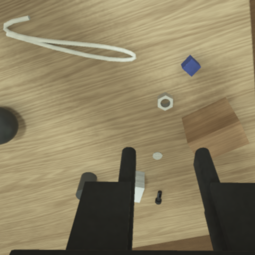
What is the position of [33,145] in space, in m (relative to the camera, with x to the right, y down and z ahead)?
(-0.187, 0.036, 0.499)

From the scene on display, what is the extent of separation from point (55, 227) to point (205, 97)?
1.694ft

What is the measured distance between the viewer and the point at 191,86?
1.322 feet

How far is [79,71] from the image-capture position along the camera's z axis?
403mm

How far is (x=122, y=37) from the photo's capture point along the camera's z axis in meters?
0.37

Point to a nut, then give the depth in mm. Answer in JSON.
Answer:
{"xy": [167, 105], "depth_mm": 418}

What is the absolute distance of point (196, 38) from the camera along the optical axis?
0.36 meters

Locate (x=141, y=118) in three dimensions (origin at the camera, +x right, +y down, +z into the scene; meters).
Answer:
(0.026, -0.016, 0.446)

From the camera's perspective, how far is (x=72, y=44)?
373 millimetres

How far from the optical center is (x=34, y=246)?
71.4cm

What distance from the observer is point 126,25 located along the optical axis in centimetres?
35.6

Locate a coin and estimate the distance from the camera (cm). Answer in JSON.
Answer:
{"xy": [157, 155], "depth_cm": 49.2}

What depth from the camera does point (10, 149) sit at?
50.9 cm

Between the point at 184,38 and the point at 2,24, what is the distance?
0.887ft

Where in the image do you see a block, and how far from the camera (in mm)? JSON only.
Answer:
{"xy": [214, 129], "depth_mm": 363}

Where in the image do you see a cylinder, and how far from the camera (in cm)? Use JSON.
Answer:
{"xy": [83, 178], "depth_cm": 51.7}

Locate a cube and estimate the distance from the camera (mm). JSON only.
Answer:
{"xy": [191, 65], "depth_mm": 362}

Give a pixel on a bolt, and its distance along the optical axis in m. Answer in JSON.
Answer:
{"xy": [158, 197], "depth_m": 0.550}
